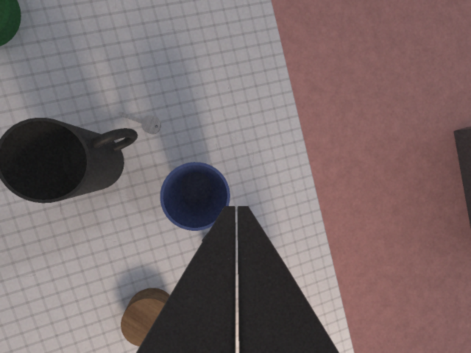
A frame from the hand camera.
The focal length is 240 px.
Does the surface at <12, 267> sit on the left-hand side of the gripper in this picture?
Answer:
Yes.
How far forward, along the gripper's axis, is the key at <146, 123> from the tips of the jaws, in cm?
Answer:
About 21.4 cm.
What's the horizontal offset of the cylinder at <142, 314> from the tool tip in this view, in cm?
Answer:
12.1 cm left.
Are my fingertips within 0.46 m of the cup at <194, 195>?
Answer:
Yes.
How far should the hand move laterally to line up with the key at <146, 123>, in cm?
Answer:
12.0 cm left.
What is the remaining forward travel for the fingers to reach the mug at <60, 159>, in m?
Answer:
About 0.176 m.
